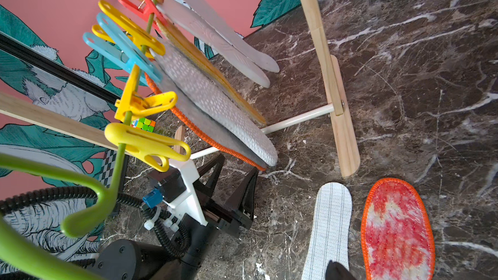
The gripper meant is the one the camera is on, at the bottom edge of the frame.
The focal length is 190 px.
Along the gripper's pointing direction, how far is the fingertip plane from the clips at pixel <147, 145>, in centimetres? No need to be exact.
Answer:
8cm.
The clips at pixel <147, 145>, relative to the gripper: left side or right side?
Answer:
Left.
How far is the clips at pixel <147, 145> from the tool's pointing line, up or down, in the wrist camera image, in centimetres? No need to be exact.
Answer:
Up by 3cm.
